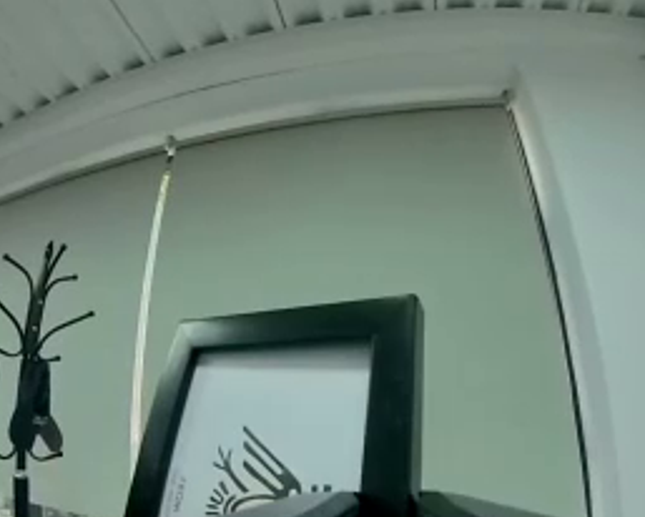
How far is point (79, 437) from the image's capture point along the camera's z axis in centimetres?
153.1

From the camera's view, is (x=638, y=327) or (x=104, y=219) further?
(x=104, y=219)

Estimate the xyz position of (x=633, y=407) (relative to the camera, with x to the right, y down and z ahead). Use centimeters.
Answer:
(95.4, 44.5, 86.7)

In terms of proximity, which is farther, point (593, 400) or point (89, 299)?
point (89, 299)

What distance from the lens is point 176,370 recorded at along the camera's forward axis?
14.6cm

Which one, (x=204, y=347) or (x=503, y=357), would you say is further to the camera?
(x=503, y=357)

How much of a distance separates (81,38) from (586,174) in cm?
240.9

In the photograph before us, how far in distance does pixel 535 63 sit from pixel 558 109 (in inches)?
11.54

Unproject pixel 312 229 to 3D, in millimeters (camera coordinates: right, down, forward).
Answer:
(-44, -124, 1625)

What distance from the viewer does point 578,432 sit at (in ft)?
3.436

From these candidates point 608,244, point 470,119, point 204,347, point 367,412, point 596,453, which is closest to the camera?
point 367,412

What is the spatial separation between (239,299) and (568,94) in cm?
166.3

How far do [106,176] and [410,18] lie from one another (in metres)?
1.814

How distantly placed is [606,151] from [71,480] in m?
2.728

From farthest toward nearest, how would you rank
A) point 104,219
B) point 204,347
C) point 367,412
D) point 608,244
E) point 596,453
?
point 104,219 → point 608,244 → point 596,453 → point 204,347 → point 367,412

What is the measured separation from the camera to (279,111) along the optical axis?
185.8 cm

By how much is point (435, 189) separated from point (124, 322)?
1.526 m

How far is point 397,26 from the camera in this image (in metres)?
1.594

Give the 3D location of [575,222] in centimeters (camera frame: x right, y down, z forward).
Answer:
(88.2, -15.1, 115.5)

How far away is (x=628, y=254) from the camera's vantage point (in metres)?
1.063

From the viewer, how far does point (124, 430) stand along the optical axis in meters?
1.486

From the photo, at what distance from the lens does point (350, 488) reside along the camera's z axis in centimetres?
10.3

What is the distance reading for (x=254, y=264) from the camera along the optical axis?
5.331ft
